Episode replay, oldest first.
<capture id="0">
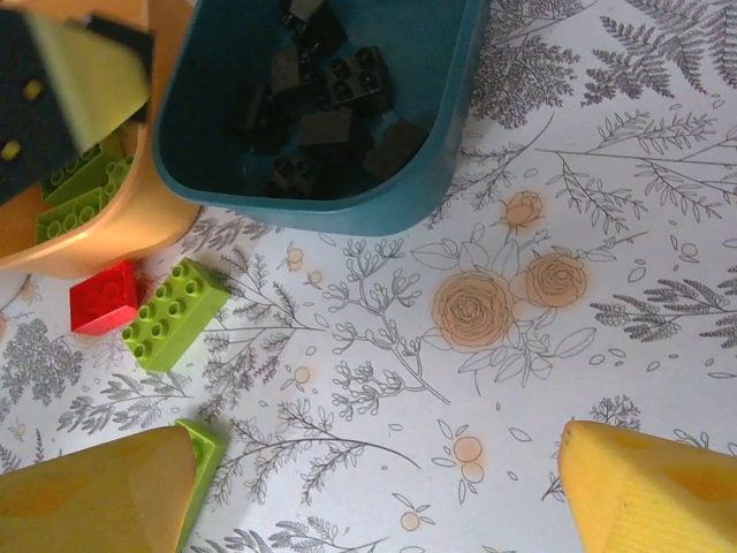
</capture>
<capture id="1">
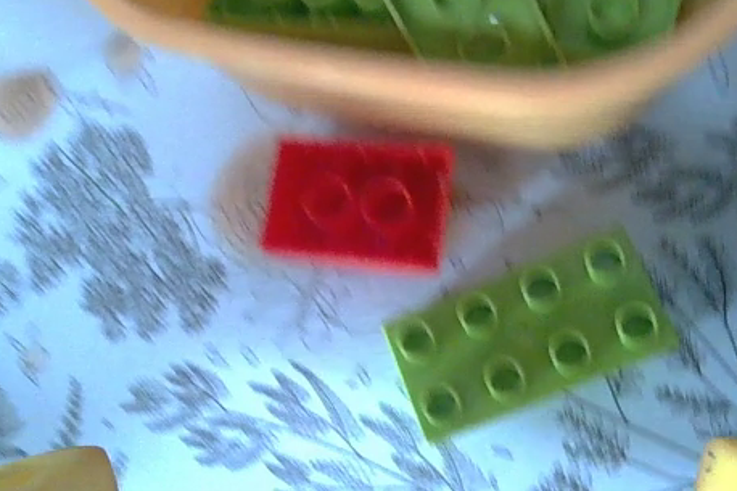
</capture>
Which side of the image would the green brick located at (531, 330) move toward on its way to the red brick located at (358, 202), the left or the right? left
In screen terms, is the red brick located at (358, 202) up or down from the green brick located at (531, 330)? up
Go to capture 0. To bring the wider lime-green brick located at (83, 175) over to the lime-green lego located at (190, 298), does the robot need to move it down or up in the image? down
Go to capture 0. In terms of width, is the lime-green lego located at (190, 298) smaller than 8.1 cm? Yes.
